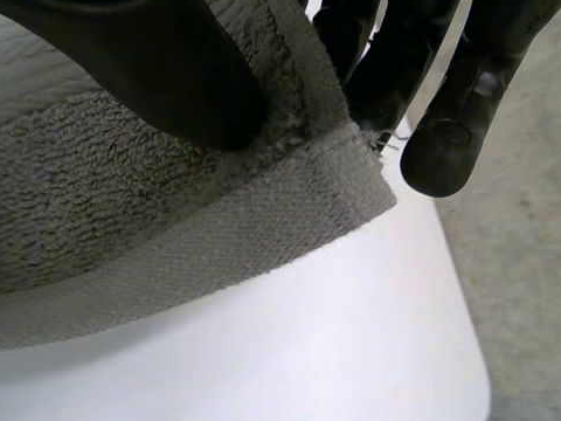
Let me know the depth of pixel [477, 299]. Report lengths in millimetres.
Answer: 607 mm
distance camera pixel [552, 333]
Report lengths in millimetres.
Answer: 557 mm
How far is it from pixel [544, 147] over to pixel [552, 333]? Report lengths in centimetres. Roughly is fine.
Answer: 23 cm
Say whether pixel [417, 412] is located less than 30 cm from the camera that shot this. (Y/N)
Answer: N
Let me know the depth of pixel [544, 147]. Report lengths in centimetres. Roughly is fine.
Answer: 53 cm
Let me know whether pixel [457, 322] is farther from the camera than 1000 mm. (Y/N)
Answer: N
